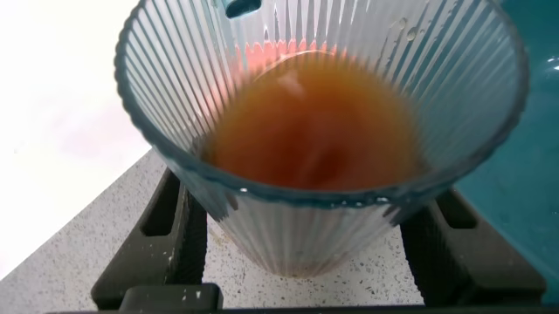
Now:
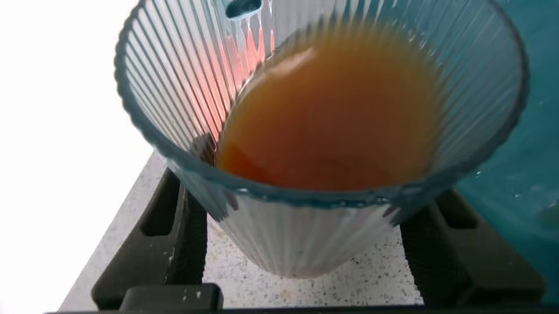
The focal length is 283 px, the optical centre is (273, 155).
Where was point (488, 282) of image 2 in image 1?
on the gripper
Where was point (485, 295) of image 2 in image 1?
on the gripper
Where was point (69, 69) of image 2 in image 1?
[113, 34]
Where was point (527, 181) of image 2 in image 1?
[557, 235]
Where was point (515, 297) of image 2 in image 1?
on the gripper
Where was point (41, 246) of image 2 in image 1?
out of view
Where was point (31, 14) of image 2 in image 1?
out of view
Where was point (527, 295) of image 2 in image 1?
on the gripper
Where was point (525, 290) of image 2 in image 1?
on the gripper
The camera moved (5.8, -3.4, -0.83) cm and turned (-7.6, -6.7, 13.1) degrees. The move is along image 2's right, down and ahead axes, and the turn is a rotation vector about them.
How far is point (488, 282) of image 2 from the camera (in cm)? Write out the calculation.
In image 1: it moves with the camera, so can't triangulate
Depth by eye ≈ 6.5 cm
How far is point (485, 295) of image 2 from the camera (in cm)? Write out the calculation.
In image 1: it moves with the camera, so can't triangulate
Depth by eye ≈ 6.5 cm
